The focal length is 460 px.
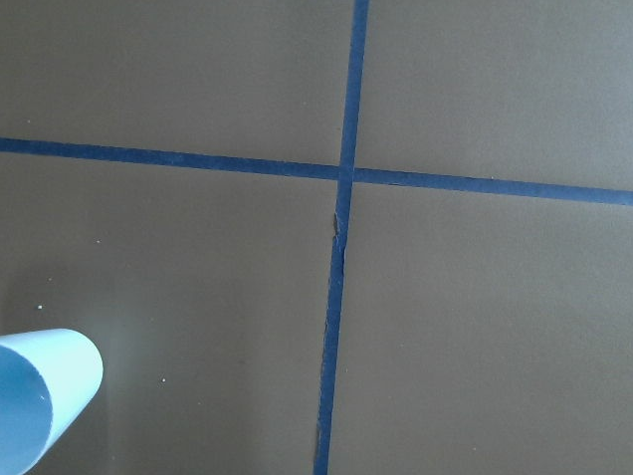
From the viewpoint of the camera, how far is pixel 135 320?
12.66 inches

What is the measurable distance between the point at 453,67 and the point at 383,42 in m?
0.052

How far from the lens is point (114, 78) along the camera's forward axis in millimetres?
318

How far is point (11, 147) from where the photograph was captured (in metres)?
0.317

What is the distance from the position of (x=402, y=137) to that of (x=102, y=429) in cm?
29.4

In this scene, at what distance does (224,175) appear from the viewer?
1.052 ft

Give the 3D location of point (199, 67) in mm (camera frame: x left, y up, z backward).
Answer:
(81, 118, -319)

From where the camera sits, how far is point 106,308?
1.053 ft

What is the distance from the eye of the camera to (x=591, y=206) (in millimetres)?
327

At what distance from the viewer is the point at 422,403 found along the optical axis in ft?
1.073

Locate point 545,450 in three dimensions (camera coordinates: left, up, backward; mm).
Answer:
(-165, -153, -330)

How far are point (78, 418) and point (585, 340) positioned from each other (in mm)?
363

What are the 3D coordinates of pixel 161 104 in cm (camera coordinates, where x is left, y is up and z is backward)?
(10.7, 9.2, -31.9)

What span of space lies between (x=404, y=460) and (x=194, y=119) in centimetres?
28.2

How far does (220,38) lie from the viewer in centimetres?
31.8

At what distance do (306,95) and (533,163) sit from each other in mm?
168

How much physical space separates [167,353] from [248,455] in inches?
3.62

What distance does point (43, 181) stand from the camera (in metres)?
0.318
